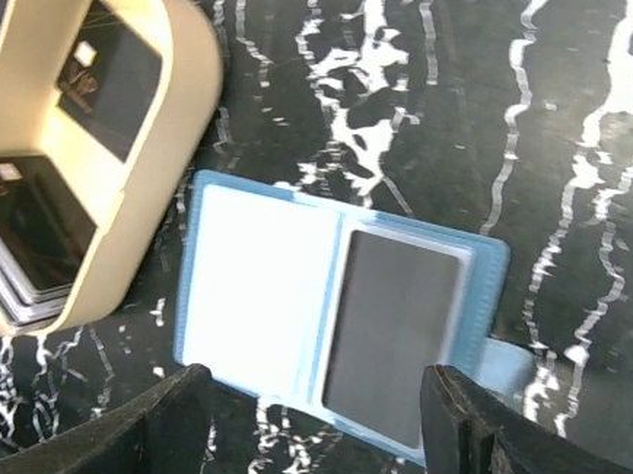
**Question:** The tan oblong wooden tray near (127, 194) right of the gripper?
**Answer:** nope

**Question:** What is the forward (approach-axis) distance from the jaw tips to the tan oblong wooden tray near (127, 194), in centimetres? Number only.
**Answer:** 12.5

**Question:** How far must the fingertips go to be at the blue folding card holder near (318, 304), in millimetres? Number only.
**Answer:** 113

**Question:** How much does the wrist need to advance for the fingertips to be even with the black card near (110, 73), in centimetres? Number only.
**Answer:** 19.5

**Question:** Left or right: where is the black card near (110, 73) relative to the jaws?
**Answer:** left

